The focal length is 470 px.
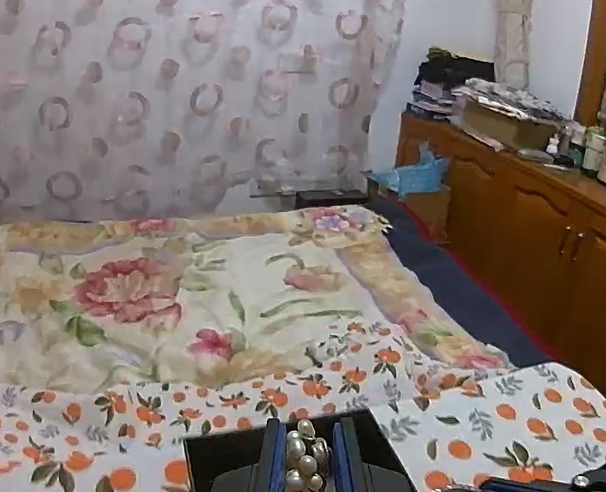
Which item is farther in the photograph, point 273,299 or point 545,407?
point 273,299

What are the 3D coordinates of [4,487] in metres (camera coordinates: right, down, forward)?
(-0.224, 0.168, 0.258)

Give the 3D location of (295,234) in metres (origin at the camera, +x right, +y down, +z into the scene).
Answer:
(-0.020, -0.034, 1.338)

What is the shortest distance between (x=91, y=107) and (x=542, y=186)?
1751 mm

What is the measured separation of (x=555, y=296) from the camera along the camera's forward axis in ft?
4.737

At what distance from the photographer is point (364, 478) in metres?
0.088

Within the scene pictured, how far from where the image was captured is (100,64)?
1662 mm

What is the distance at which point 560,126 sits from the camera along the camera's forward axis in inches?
64.96

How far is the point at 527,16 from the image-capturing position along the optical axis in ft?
5.904

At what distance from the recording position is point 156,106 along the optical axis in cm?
182.5

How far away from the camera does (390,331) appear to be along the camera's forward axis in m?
0.787

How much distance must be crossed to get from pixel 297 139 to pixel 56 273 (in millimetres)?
1318

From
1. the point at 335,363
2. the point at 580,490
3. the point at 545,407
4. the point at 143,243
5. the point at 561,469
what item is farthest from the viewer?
the point at 143,243

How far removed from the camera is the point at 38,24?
4.868 ft

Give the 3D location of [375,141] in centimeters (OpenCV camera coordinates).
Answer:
(35.6, -52.5, 225.9)

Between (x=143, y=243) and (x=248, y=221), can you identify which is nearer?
(x=143, y=243)

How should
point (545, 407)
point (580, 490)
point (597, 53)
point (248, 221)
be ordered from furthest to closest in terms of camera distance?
point (597, 53) → point (248, 221) → point (545, 407) → point (580, 490)

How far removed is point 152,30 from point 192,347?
56.04 inches

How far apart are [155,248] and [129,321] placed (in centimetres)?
32.4

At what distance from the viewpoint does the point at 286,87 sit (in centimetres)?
198.2

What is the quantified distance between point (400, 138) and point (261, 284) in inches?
58.40

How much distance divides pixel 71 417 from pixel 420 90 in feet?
6.849

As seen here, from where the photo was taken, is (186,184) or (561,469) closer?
(561,469)
